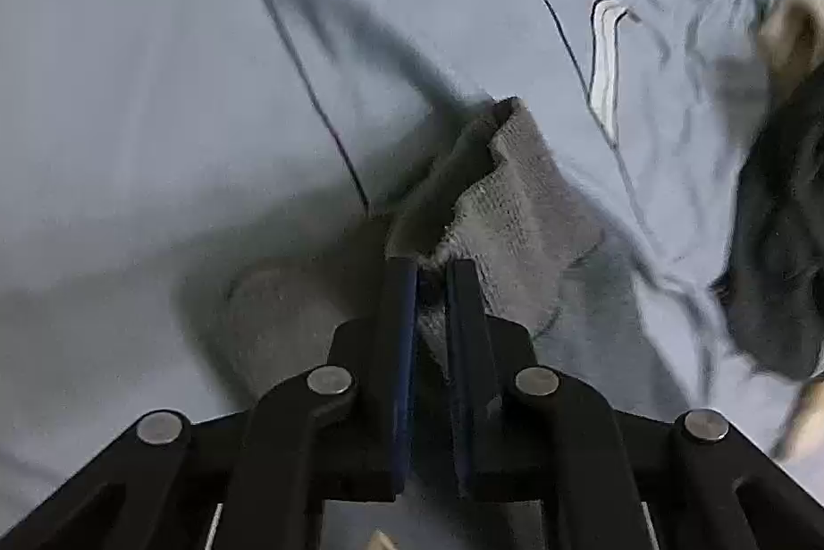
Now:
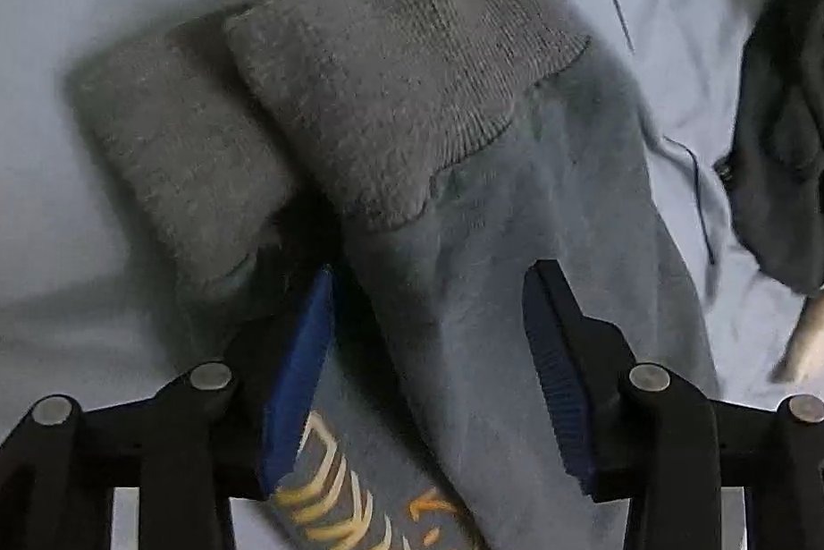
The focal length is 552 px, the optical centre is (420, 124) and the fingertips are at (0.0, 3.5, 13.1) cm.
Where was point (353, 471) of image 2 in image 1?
out of view
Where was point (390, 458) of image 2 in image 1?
out of view
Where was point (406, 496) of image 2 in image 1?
out of view
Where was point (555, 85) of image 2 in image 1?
[575, 269]
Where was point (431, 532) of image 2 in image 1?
out of view
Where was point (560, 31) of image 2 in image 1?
[583, 230]
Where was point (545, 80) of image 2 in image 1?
[569, 266]
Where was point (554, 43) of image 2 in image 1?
[578, 239]
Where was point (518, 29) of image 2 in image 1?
[554, 232]
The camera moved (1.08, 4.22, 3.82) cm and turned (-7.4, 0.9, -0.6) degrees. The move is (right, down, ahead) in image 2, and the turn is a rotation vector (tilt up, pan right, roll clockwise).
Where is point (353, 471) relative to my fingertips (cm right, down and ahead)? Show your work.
Match in image 1: out of view, so can't triangulate
Estimated depth ~ 14.3 cm
Right of the camera ~ -2.0 cm
Down from the camera ~ 10.6 cm
From the fingertips = (right, down, depth) - fingertips = (-2.0, 10.6, 14.3) - (0.0, 3.5, 13.1) = (-2.0, 7.1, 1.2) cm
Between the fingers? no
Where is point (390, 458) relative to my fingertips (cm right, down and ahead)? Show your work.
Match in image 1: out of view, so can't triangulate
Estimated depth ~ 15.2 cm
Right of the camera ~ -1.0 cm
Down from the camera ~ 10.6 cm
From the fingertips = (right, down, depth) - fingertips = (-1.0, 10.6, 15.2) - (0.0, 3.5, 13.1) = (-1.0, 7.1, 2.1) cm
Between the fingers? no
